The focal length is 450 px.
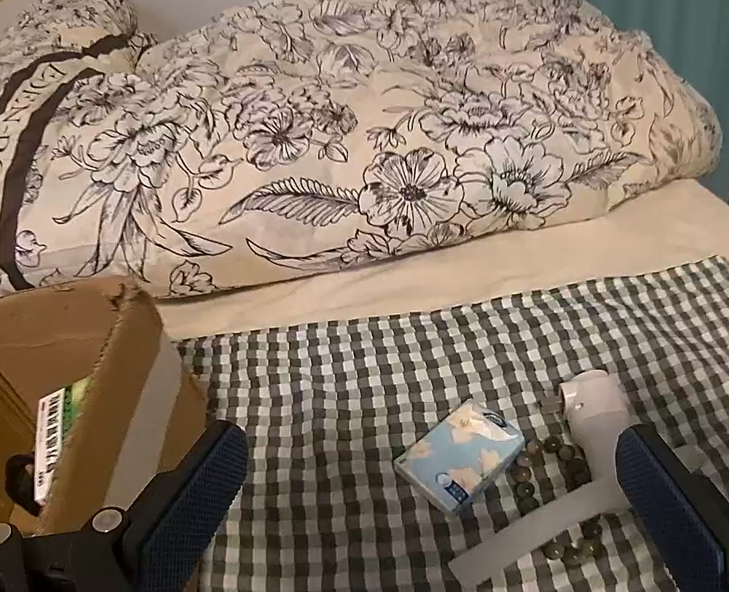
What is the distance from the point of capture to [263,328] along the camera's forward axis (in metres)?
0.42

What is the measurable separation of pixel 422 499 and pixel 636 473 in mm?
204

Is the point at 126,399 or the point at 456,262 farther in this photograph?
the point at 456,262

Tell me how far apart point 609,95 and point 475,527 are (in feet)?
1.72

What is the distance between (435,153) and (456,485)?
318 millimetres

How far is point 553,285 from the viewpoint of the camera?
15.80 inches

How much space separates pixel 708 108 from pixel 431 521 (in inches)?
29.54

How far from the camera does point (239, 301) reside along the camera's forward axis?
0.46 metres

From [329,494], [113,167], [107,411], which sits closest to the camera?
[107,411]

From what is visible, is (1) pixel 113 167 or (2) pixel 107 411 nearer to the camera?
(2) pixel 107 411

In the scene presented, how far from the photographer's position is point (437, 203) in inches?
16.96

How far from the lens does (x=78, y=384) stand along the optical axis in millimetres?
273

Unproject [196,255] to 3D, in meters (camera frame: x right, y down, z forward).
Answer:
(-0.166, -0.039, 0.420)

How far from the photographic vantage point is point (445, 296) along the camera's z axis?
16.57 inches

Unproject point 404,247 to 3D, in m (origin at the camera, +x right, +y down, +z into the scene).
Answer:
(0.040, -0.048, 0.450)

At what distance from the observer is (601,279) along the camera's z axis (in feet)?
1.23

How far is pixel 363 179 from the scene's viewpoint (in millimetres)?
426

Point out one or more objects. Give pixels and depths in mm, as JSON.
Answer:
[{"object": "checked cloth", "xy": [521, 352], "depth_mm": 346}]
